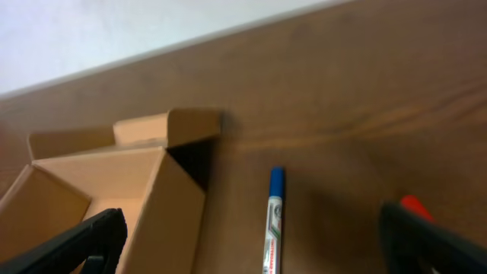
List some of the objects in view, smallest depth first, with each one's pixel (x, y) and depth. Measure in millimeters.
- blue capped marker: [272, 253], 233 mm
- brown cardboard box: [72, 176], 306 mm

